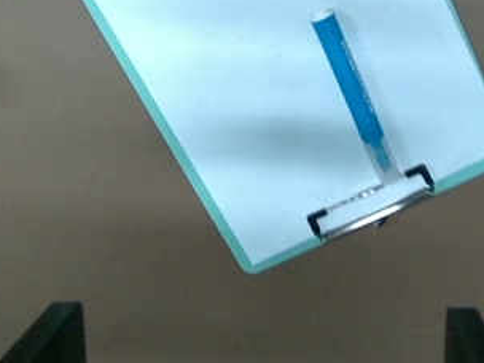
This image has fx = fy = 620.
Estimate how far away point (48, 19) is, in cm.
42.4
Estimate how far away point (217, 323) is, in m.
0.49
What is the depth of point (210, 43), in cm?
42.5
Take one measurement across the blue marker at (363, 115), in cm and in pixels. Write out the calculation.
True size: about 13.6 cm
Edges: (319, 10), (392, 181)
Apparent size = sqrt((392 - 319)^2 + (181 - 10)^2) = 186 px
